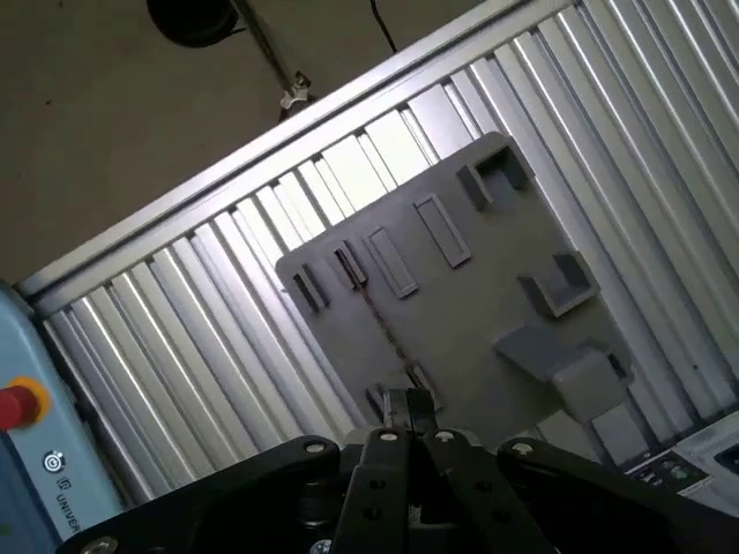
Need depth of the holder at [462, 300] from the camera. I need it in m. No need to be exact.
I'd estimate 0.36 metres.
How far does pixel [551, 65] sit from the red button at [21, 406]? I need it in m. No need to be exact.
It comes to 0.47 metres.
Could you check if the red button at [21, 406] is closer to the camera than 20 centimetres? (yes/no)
No
